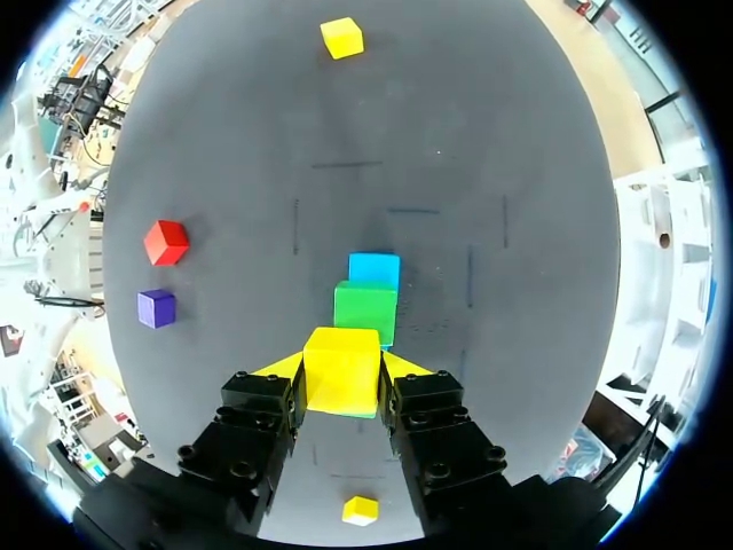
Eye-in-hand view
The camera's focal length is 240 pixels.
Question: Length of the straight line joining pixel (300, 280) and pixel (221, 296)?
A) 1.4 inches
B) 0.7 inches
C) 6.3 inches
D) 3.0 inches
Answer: D

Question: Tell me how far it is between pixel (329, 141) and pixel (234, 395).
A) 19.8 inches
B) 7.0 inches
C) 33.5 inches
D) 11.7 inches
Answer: B

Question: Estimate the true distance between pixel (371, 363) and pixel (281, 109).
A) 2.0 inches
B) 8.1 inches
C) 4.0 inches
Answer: B

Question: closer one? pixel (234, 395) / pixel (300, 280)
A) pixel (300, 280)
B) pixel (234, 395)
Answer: B

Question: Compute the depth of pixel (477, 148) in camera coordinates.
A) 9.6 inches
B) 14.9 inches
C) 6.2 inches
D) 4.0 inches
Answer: C

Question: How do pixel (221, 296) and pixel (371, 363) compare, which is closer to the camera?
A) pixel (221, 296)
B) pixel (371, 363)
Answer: B

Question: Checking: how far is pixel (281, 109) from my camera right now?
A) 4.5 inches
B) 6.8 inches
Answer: B

